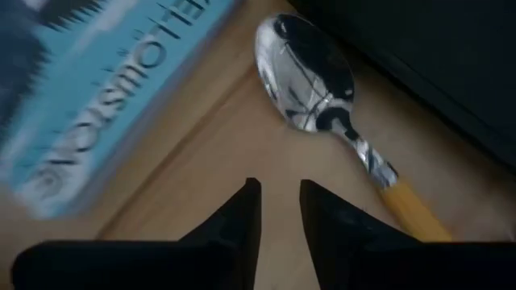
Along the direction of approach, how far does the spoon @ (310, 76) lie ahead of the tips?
roughly 40 mm
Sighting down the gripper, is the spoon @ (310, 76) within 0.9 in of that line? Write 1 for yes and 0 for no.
0
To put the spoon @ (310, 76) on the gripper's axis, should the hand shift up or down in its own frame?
up
